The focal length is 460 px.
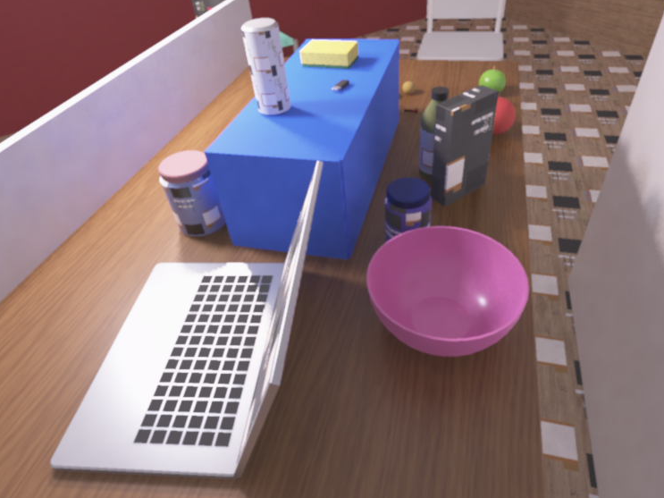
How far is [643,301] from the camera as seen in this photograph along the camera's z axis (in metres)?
1.048

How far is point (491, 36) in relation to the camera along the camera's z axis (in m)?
2.516

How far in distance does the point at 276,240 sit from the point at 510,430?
43.3 cm

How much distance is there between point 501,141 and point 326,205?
49.5cm

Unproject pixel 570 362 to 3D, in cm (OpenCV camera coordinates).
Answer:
(78.5, 37.3, 149.0)

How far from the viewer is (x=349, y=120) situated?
69.6 cm

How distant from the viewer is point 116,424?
0.542 metres

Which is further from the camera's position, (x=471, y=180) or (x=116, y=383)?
(x=471, y=180)

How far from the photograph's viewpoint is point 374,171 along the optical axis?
0.847 meters

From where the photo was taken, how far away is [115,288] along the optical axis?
0.730 m

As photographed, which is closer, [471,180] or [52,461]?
[52,461]

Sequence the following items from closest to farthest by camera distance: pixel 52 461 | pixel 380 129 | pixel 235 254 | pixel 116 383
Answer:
1. pixel 52 461
2. pixel 116 383
3. pixel 235 254
4. pixel 380 129

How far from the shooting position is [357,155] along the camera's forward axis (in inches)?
27.47

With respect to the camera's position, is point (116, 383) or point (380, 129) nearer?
point (116, 383)

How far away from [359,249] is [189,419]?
35.6 cm

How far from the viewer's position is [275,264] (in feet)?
2.362

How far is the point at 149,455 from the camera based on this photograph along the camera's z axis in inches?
20.08

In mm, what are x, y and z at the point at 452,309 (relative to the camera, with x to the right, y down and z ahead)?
(167, 84, 630)

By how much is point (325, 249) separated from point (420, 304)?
0.583ft

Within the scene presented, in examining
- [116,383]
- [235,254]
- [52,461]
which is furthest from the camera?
[235,254]

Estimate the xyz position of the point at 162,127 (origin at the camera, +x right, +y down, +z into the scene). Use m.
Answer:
(-0.393, -0.282, 1.057)

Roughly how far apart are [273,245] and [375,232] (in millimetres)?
175

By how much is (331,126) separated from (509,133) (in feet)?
1.599
